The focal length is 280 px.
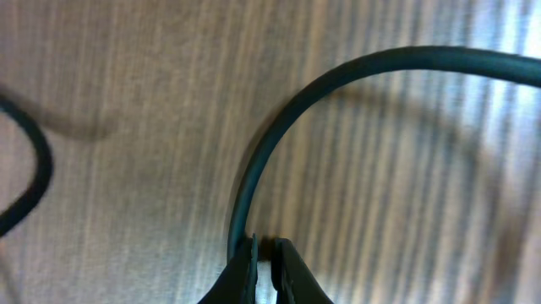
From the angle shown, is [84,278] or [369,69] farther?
[84,278]

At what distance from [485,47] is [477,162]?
0.113 feet

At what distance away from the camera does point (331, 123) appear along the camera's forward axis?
0.298 ft

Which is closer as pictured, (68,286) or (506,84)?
(506,84)

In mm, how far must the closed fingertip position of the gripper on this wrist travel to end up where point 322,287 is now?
23

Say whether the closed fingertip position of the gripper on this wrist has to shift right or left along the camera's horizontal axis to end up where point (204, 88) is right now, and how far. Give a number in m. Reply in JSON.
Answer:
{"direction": "left", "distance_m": 0.022}

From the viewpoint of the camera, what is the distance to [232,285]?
62 mm

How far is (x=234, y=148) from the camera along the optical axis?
3.86 inches

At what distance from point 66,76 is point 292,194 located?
0.334ft

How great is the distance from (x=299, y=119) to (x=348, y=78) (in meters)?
0.020

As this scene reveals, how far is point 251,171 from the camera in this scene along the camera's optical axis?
9.6 centimetres

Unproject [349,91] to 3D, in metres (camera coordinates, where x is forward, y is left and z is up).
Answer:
(0.089, -0.027, 0.020)

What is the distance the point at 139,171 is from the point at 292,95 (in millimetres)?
65

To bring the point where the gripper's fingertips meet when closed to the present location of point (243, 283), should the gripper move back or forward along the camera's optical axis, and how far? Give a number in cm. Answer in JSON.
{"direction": "back", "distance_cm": 3.2}

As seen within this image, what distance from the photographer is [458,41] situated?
0.082 m

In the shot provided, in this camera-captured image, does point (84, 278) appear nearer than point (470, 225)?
No

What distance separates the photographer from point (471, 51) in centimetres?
7.8

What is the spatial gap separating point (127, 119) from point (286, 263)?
80mm

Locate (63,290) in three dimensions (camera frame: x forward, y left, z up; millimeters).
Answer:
(117, 88, -60)

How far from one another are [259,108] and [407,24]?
5.4 centimetres

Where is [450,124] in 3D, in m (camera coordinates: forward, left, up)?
(0.084, -0.056, 0.008)

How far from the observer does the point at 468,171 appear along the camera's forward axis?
84 millimetres

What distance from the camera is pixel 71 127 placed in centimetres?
11.1

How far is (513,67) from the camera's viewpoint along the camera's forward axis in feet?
0.249

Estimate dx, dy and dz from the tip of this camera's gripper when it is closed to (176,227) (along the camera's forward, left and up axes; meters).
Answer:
(0.010, 0.035, 0.006)
